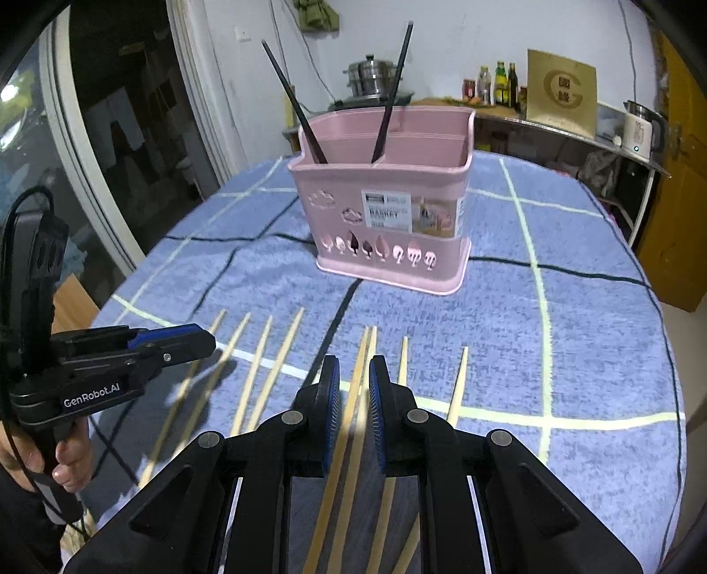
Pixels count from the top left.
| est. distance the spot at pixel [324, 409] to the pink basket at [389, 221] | 16 cm |
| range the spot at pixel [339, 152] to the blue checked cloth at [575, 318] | 25 cm |
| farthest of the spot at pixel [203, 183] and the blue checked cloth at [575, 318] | the spot at pixel [203, 183] |
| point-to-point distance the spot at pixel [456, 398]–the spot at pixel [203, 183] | 210 cm |
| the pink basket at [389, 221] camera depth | 20 cm |
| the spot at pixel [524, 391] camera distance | 15 cm |
